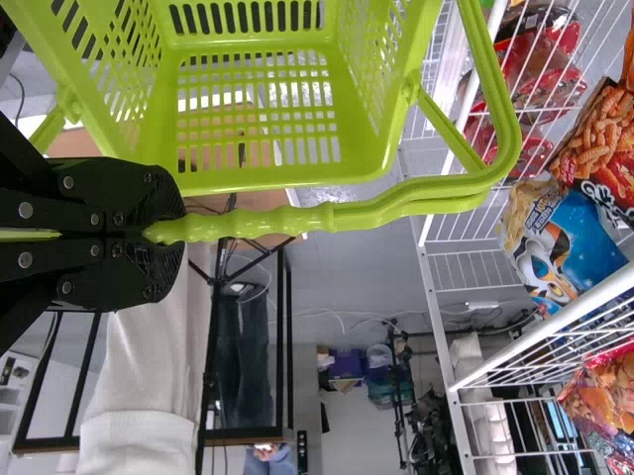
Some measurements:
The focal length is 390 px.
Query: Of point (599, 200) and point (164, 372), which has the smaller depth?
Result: Closer: point (599, 200)
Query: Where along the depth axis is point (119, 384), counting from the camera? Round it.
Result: Point (119, 384) sits about 106 centimetres away.
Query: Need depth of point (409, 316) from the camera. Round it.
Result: The depth is 314 centimetres.
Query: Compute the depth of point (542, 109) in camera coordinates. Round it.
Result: About 48 centimetres from the camera.
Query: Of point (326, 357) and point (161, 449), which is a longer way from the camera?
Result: Point (326, 357) lies farther out.
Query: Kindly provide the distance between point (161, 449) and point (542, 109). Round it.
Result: approx 119 centimetres
